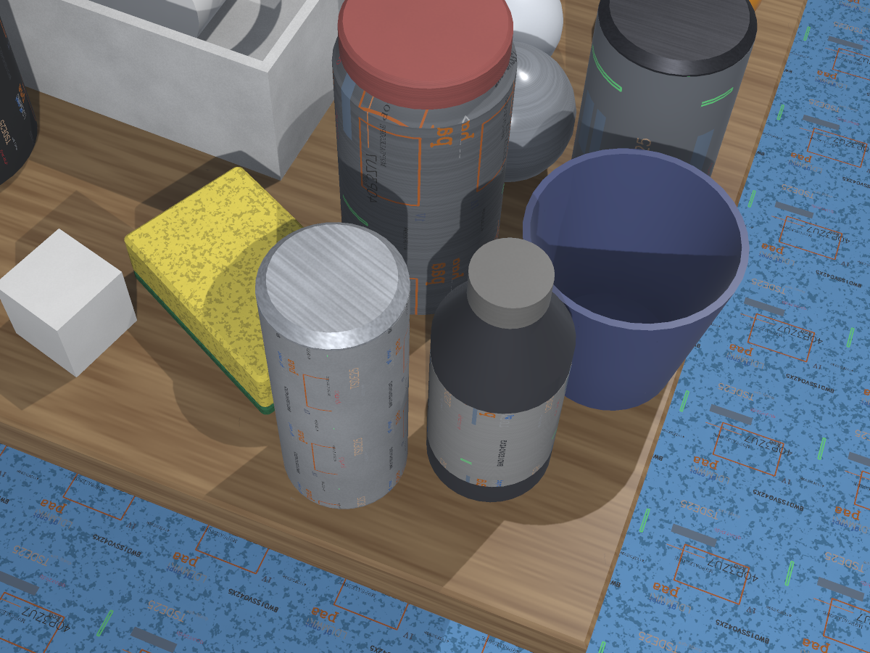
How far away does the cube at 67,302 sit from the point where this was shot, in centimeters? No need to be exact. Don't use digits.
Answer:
Fifty-four centimetres.
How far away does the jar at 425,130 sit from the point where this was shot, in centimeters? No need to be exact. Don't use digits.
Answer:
Forty-seven centimetres.
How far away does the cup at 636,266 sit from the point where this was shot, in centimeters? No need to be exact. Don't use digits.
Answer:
Fifty-seven centimetres.
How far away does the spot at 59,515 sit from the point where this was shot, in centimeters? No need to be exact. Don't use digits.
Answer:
One hundred forty-six centimetres.
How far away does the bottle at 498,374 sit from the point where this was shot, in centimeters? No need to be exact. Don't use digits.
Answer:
Forty-five centimetres.
